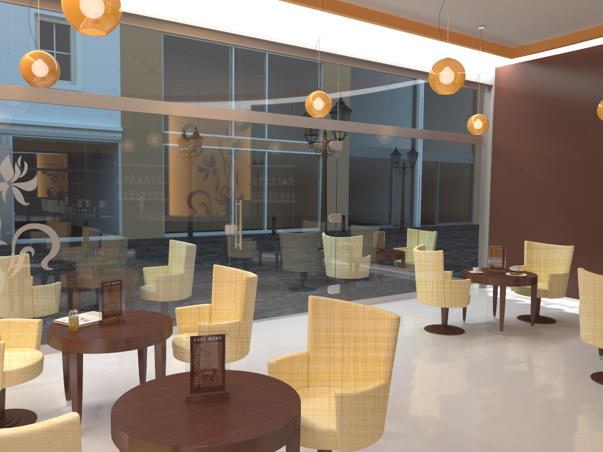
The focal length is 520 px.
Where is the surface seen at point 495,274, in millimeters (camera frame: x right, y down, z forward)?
(2373, 594, 6387)

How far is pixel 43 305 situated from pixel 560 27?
7.48m

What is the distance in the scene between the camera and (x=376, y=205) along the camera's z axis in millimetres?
7661

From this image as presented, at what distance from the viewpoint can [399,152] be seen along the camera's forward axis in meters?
7.86

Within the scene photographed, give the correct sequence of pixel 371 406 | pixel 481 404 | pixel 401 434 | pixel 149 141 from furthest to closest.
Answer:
pixel 149 141 > pixel 481 404 > pixel 401 434 > pixel 371 406

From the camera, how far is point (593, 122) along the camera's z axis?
24.8 feet

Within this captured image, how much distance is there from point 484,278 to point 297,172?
105 inches

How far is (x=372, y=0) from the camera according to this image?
6382 millimetres

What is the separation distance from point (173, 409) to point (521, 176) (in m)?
7.63

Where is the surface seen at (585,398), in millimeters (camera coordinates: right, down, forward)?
(2338, 1418, 4298)

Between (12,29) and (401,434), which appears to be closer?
(401,434)

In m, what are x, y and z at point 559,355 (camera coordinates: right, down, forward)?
(2.68, 1.35, 5.41)

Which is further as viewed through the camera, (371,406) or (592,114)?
(592,114)

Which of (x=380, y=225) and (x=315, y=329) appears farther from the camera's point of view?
(x=380, y=225)

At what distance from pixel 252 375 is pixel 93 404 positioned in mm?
1922

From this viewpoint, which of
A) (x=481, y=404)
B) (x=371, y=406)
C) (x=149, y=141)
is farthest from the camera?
(x=149, y=141)

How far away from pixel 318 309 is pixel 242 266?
3.30 meters

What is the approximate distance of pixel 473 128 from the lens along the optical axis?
288 inches

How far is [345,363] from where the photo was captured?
3.22 meters

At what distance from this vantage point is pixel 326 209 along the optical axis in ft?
23.5

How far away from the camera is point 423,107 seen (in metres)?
8.08

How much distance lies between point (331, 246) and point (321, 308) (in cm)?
397

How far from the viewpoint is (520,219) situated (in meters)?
8.57
